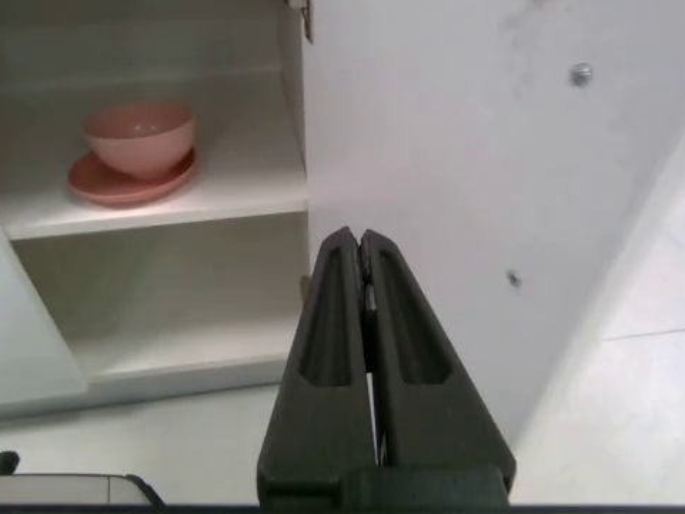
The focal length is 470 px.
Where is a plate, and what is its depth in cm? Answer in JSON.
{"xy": [127, 180], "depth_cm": 57.4}
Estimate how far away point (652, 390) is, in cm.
79.4
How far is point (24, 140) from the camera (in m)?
0.675
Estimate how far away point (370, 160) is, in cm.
35.2
